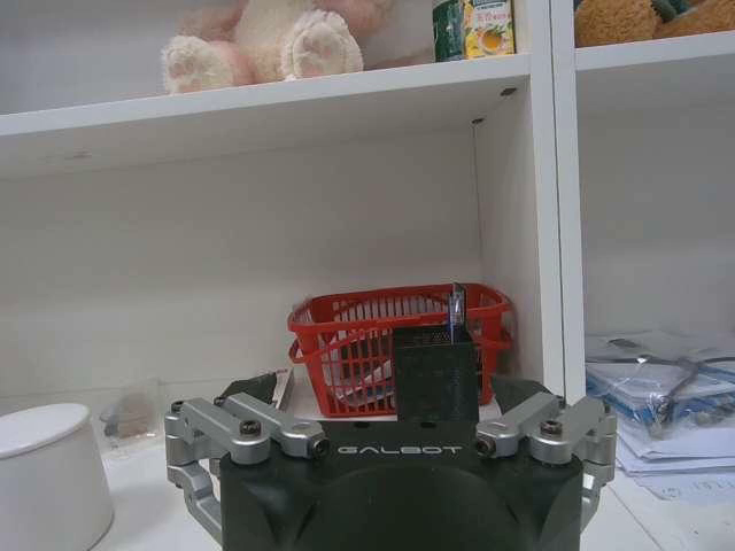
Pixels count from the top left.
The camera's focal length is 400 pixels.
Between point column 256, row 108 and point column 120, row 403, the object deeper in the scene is point column 120, row 403.
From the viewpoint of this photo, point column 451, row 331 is 362 millimetres away.
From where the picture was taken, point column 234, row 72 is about 367 millimetres away.
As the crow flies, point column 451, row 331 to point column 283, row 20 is 344 millimetres.
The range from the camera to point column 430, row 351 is 335 millimetres.
